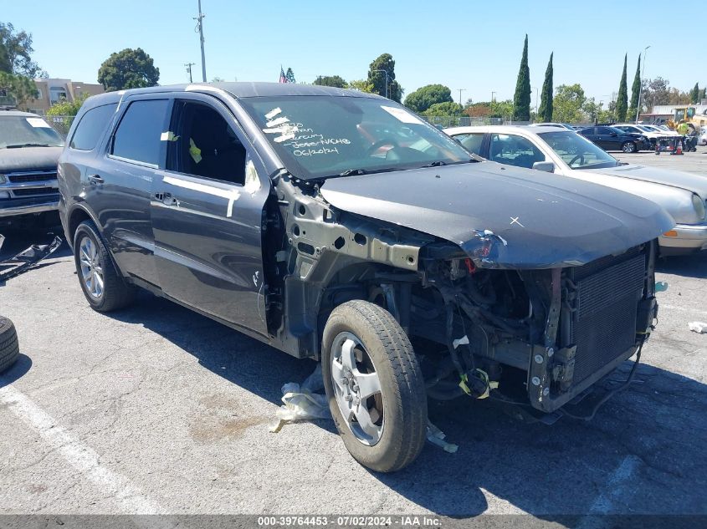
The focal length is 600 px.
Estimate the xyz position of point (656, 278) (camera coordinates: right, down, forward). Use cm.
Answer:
(339, 16, 669)

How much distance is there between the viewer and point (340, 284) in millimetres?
3412

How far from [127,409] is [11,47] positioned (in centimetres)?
8269

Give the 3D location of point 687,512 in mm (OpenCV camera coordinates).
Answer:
(1539, 1146, 2752)

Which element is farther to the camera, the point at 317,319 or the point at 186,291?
the point at 186,291

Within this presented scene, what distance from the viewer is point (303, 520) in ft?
9.09

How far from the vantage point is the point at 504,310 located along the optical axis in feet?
10.0

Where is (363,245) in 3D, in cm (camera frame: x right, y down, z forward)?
(5, -10, 296)

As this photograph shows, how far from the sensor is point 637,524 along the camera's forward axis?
2.68 m

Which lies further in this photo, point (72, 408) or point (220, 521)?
point (72, 408)

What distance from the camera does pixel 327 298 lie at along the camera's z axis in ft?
11.4

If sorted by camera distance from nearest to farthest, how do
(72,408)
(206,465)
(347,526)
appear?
(347,526) < (206,465) < (72,408)

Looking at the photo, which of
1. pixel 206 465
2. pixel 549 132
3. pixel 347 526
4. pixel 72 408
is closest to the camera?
pixel 347 526

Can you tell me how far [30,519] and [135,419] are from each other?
3.17 feet

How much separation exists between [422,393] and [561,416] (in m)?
1.07

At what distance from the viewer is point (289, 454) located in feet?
10.9

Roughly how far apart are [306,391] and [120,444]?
1.15 metres

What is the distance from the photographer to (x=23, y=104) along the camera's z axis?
195 ft

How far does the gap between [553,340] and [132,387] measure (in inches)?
114

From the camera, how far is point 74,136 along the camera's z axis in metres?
5.89

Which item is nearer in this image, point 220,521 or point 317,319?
point 220,521

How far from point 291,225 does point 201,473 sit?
55.9 inches

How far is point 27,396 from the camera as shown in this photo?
4.10m
